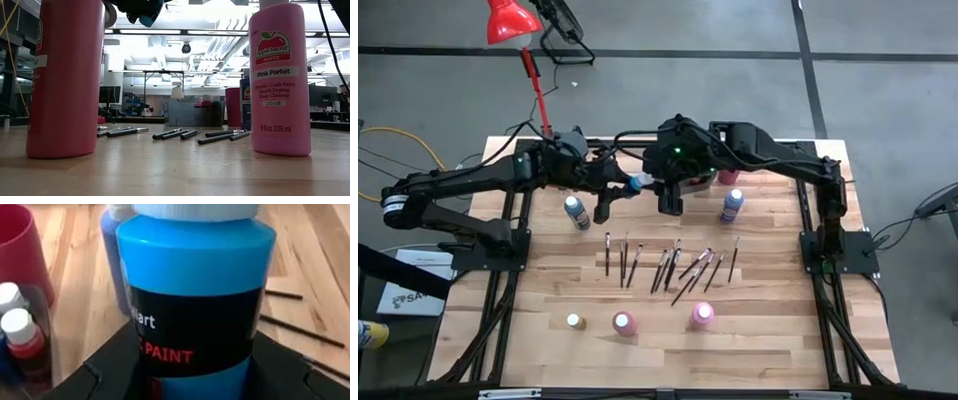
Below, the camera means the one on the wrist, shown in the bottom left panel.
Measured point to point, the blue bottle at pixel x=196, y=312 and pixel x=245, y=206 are 22 millimetres apart.
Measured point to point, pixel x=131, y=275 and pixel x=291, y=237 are 523 millimetres apart.
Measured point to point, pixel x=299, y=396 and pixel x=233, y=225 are 32 millimetres apart.
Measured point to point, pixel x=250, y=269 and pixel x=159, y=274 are 17 millimetres apart.
